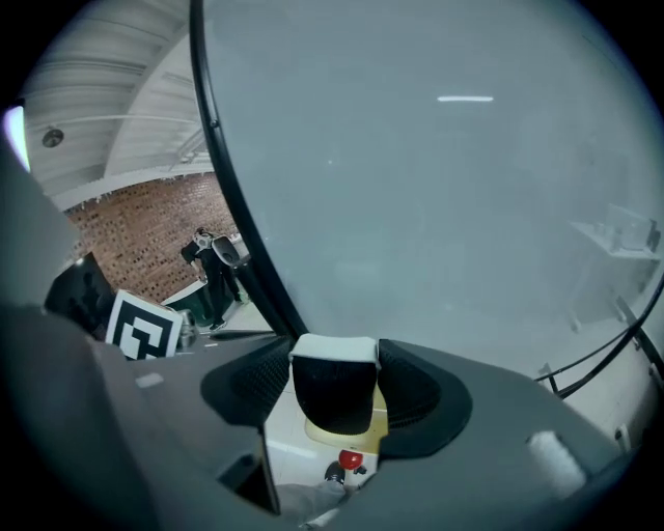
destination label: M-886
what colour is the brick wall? reddish brown
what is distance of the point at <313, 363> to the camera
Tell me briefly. The point at <313, 363> sits 81 mm from the camera.
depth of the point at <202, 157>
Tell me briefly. The point at <202, 157> sits 2443 mm from the camera.
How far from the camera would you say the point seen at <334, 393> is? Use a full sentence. From the viewpoint of this photo, the point seen at <334, 393> is 79 mm away.
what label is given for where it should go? it should go to M-886.
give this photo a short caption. a gripper's wide-angle view of a large glossy panel in a brick-walled room.
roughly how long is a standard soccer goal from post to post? a standard soccer goal is about 7.32 metres wide, or 8 yards.
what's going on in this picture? it's a fisheye view past a dark gripper, with a big shiny pale panel filling much of the frame and a person in dark clothes near a brick wall in the background.
